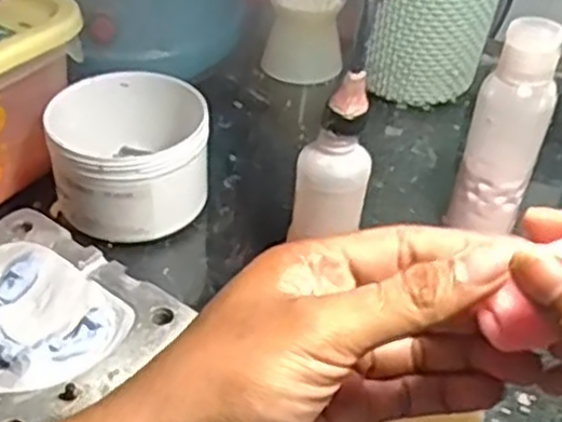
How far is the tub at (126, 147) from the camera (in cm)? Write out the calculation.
Edge pixels: (126, 71), (126, 243)
Real size ≈ 10.2 cm
Size in pixels = 243 − 71 = 172 px
Focal length ≈ 800 px
Depth = focal length × real size ÷ size in pixels = 800 × 10.2 ÷ 172 = 47.4 cm
